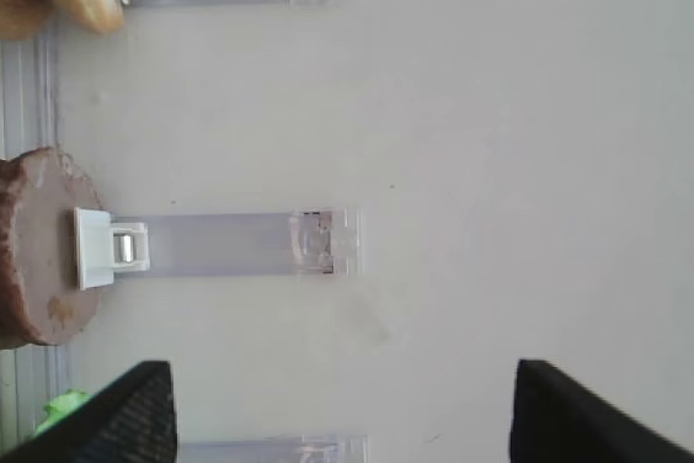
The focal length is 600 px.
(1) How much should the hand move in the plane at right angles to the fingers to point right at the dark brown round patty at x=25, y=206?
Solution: left 13 centimeters, then up 0 centimeters
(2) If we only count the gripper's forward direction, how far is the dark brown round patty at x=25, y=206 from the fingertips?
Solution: around 14 centimeters
